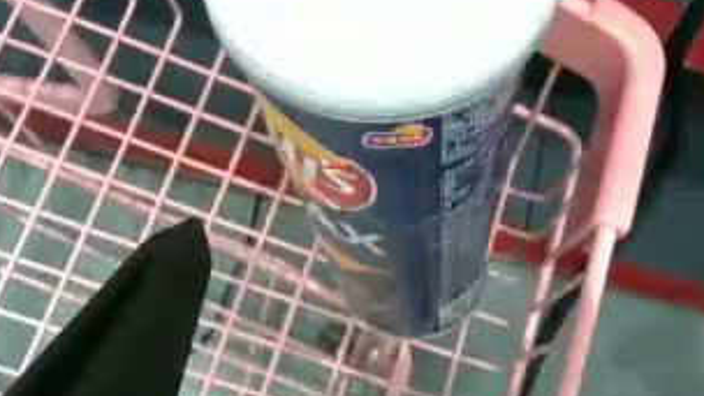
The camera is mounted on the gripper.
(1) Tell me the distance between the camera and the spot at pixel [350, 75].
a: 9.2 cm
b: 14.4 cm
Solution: b
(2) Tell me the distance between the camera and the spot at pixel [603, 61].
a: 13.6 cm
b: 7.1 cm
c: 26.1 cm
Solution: c
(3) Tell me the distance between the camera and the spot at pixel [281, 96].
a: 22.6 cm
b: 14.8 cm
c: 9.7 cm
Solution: b
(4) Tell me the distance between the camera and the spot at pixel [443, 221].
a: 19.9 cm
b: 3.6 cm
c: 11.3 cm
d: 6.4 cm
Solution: a
